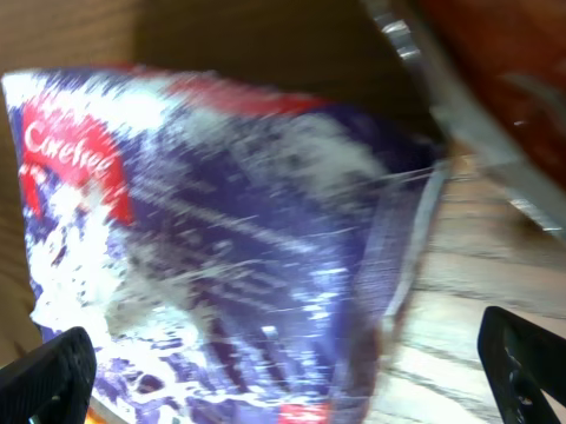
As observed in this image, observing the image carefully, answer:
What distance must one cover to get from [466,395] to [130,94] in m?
0.141

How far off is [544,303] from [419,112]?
6.6 cm

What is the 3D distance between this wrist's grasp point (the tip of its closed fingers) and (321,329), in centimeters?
1.3

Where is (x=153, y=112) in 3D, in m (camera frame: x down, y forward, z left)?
(-0.024, 0.092, 0.031)

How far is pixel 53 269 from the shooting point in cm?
12.0

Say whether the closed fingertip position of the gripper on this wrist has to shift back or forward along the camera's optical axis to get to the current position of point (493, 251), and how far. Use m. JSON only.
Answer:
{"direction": "forward", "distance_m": 0.019}

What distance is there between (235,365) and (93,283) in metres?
0.049

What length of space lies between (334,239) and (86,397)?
71 mm

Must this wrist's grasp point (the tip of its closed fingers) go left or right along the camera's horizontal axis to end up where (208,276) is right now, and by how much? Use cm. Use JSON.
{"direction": "left", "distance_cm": 1.8}

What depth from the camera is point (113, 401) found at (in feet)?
0.409

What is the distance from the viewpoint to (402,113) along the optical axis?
0.116m

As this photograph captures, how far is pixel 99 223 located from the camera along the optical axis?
10.8 centimetres

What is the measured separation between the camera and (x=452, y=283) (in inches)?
4.82

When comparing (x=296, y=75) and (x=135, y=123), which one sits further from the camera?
(x=296, y=75)

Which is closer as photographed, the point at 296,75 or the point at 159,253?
the point at 159,253

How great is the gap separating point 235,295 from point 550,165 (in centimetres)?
8.7

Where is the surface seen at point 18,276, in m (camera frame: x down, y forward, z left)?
(0.045, 0.259, 0.184)

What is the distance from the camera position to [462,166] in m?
0.112

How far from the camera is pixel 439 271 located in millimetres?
123

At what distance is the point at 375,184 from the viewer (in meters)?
0.087

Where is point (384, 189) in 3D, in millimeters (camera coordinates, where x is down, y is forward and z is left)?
(-5, 87, -23)

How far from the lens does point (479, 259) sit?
11.7 cm

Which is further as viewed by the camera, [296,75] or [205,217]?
[296,75]

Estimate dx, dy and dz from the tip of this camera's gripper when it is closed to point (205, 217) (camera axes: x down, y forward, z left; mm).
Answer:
(-33, 1, 17)

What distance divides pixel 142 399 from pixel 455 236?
111 mm
